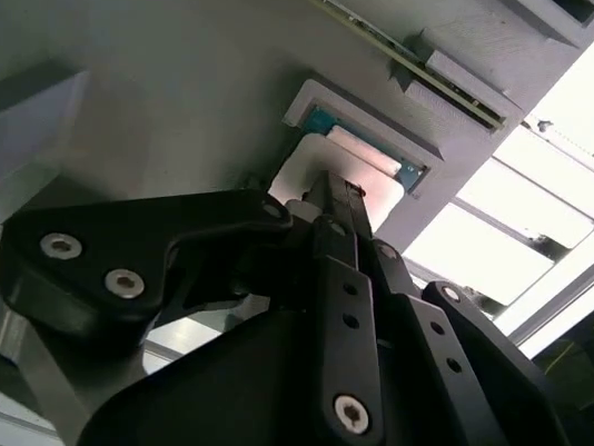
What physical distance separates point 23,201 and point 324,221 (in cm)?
14.6

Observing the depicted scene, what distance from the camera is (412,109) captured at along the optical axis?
0.16 meters

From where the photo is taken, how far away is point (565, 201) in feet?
0.59

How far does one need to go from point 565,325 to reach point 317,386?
20.0 centimetres

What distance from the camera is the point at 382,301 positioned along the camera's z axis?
10.6cm

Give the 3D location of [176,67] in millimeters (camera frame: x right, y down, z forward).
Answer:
(-42, -55, 155)

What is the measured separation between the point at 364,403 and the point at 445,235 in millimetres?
139

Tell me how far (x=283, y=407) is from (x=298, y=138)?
0.345 feet

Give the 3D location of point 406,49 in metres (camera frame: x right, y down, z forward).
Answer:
(0.036, -0.057, 0.143)

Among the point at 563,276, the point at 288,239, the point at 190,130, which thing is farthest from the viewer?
the point at 563,276

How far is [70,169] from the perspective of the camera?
0.588ft

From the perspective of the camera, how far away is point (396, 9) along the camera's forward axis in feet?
0.46

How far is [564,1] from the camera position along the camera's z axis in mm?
119

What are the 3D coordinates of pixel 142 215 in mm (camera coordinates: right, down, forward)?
(-31, -2, 88)

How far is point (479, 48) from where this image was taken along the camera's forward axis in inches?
5.66

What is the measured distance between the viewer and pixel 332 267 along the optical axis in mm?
96

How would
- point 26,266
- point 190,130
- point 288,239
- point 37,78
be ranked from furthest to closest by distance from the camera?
point 190,130 → point 37,78 → point 288,239 → point 26,266

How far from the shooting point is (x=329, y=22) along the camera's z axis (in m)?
0.14

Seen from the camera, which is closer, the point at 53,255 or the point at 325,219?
the point at 53,255

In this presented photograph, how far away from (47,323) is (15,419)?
0.29 meters

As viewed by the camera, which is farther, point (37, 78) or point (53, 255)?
point (37, 78)

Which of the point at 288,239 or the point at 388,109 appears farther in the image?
the point at 388,109

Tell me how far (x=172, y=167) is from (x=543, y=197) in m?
0.15
